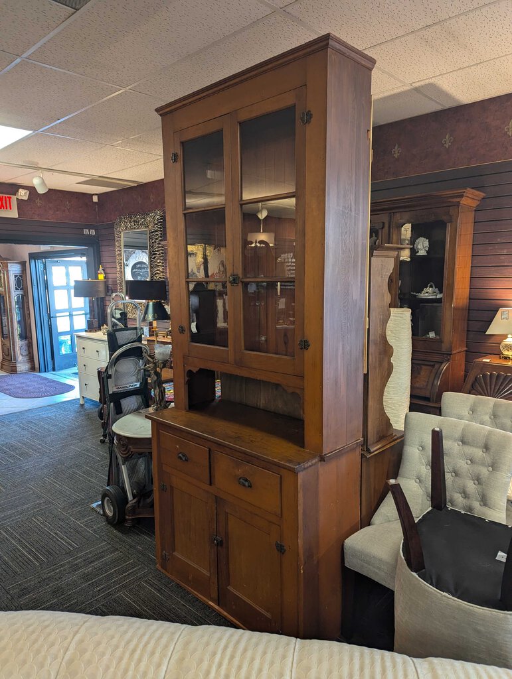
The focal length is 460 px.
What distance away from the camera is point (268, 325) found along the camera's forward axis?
1.94 metres

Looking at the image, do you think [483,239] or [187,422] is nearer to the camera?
[187,422]

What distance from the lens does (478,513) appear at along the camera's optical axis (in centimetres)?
187

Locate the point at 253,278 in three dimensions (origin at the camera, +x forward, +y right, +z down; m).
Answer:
(1.94, -0.01, -0.26)

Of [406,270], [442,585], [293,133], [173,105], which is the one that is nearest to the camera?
[442,585]

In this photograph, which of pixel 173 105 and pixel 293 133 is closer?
pixel 293 133

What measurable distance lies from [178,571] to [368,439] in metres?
1.21

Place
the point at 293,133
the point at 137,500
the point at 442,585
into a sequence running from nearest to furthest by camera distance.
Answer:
the point at 442,585 < the point at 293,133 < the point at 137,500

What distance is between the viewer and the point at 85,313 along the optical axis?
27.8ft

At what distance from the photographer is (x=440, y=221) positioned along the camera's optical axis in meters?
3.57

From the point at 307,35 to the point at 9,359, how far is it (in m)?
7.76

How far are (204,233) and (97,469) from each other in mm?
2644

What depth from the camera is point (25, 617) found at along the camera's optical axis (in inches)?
44.1

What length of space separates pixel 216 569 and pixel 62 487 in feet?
6.60

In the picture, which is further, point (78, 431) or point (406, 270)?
point (78, 431)

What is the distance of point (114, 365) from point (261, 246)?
1804mm

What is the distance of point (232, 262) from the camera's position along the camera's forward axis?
200cm

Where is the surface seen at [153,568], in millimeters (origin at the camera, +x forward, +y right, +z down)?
(2594, -579, 1290)

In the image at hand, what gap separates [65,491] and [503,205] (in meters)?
3.95

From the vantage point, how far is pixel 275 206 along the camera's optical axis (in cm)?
184

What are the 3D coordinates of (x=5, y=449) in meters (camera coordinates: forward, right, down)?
(4.45, -2.41, 1.06)

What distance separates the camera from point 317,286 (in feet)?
5.56

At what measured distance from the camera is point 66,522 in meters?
3.11
